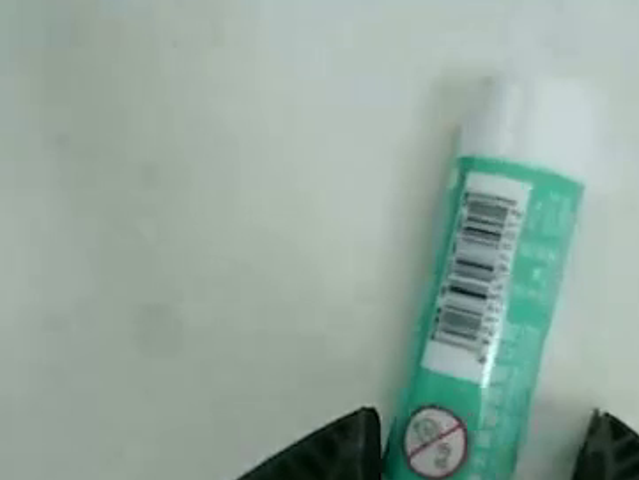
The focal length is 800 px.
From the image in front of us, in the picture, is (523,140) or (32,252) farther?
(32,252)

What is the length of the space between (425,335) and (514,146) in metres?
0.036

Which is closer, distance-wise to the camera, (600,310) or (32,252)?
(600,310)

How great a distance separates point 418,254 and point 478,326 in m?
0.020

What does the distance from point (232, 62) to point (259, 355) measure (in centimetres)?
5.6

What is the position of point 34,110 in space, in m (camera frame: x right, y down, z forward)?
(-0.057, -0.026, 0.174)

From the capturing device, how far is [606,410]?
13.1cm

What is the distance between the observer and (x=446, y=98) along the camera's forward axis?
145 mm

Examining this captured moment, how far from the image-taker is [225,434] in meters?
0.155

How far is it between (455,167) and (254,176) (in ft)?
0.130

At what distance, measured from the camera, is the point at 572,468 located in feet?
0.435

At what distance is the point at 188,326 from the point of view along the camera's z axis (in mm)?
159

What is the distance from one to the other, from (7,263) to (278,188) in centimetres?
6.0

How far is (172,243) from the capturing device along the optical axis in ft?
0.530

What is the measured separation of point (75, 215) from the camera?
16.9 cm

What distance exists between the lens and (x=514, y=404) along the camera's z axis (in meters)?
0.130

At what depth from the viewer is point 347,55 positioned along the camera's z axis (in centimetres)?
15.2

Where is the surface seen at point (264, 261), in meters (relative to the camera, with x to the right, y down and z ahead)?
(-0.010, 0.004, 0.154)

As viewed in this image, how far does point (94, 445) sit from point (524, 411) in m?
0.087

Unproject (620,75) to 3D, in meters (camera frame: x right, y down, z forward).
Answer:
(0.052, -0.029, 0.135)
